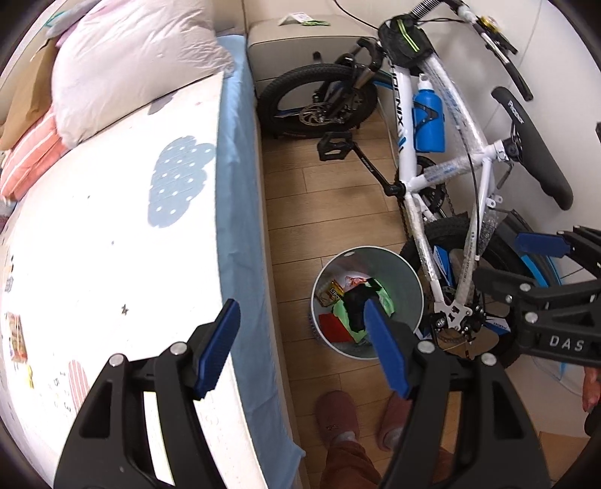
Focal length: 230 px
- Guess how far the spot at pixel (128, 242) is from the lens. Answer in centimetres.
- 23.3 cm
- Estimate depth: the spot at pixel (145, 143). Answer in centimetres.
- 30.4 cm
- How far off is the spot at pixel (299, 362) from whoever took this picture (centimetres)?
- 61.2 cm
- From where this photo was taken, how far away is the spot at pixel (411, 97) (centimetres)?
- 40.6 cm
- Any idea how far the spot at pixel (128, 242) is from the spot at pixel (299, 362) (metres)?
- 0.556 m
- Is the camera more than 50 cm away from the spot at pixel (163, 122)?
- no
